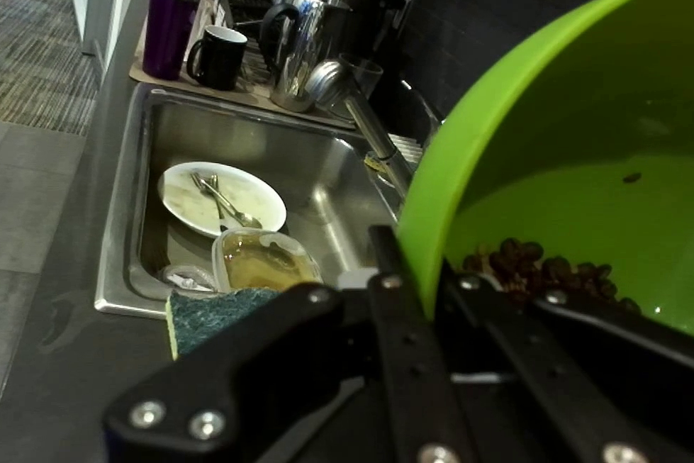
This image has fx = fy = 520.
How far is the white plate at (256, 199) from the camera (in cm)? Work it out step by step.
Real size ≈ 21.0 cm
Edges: (161, 199), (281, 199)
Size in pixels = 281 − 161 = 120 px
Distance = focal length × real size / size in pixels = 520 × 21.0 / 120 = 91.0 cm
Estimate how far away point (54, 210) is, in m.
1.897
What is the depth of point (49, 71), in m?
2.946
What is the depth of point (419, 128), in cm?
102.8
